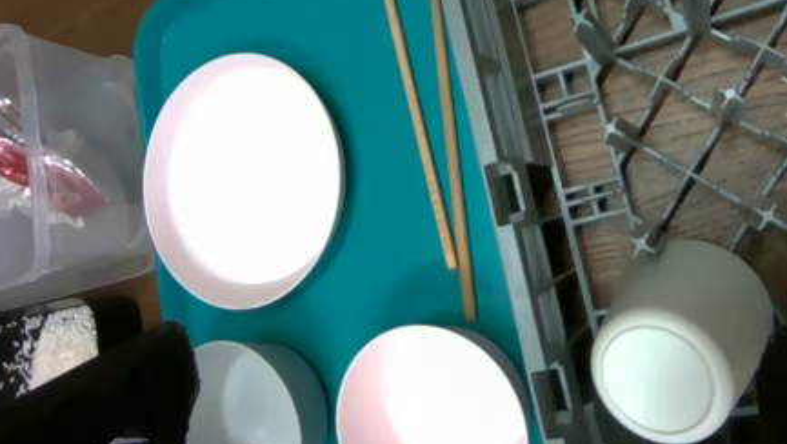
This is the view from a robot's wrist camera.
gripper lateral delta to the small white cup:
right: 7.9 cm
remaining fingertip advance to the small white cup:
10.1 cm
